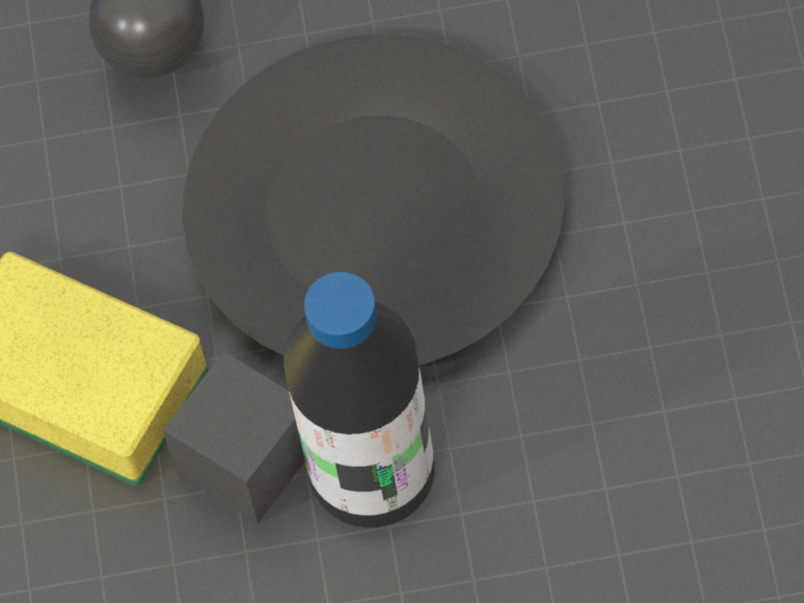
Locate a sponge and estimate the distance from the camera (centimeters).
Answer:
(90, 369), 172.7 centimeters

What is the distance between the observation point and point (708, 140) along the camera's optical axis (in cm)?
179.8

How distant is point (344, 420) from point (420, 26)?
0.296m

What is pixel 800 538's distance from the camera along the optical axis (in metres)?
1.701

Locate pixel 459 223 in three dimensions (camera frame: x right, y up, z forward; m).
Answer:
(0.028, 0.038, 1.783)

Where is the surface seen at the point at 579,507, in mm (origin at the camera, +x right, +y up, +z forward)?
(82, -95, 1716)

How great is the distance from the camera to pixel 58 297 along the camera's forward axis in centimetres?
174.5

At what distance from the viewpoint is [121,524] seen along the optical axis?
172.9 centimetres

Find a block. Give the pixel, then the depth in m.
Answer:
[237, 438], 1.692 m

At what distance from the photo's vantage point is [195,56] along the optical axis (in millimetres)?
1841

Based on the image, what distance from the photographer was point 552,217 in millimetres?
1770

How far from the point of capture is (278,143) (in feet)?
5.929

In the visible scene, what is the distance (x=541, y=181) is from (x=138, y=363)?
216mm

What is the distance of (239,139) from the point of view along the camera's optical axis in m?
1.805

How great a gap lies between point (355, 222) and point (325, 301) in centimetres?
21.2

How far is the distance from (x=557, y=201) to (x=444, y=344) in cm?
9.2
